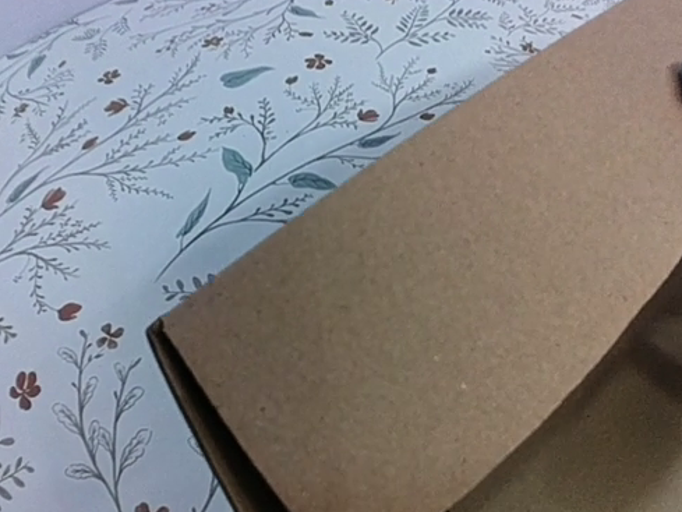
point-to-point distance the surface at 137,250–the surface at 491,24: 10.8 inches.
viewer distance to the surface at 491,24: 11.8 inches.
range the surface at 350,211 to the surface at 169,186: 6.8 inches.
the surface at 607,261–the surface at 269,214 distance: 6.4 inches.
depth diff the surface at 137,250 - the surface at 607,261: 5.3 inches.
